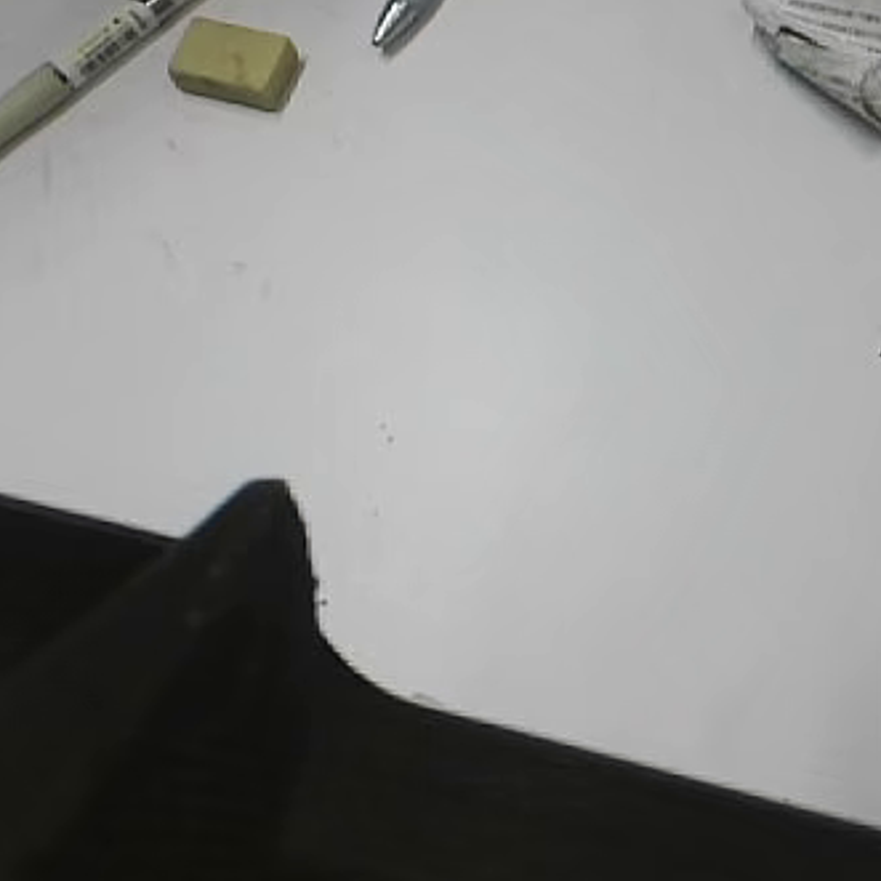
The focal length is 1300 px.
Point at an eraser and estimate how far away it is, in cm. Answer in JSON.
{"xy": [232, 65], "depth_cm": 39.1}
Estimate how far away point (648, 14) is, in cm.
40.6
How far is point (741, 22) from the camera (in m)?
0.40
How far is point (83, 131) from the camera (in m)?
0.40
